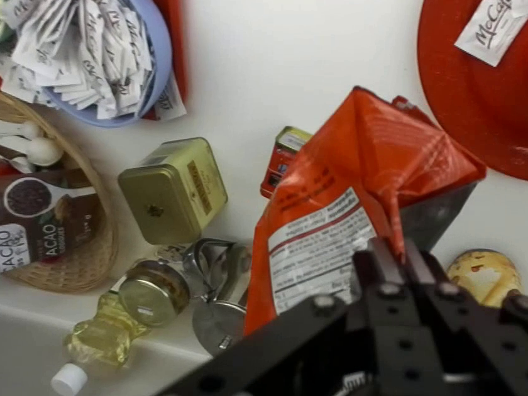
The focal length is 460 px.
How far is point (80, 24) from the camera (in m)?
0.434
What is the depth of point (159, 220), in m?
0.490
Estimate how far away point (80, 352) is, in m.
0.516
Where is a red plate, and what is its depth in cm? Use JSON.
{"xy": [481, 95], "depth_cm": 42.4}
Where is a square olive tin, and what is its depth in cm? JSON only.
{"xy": [173, 188], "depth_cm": 46.4}
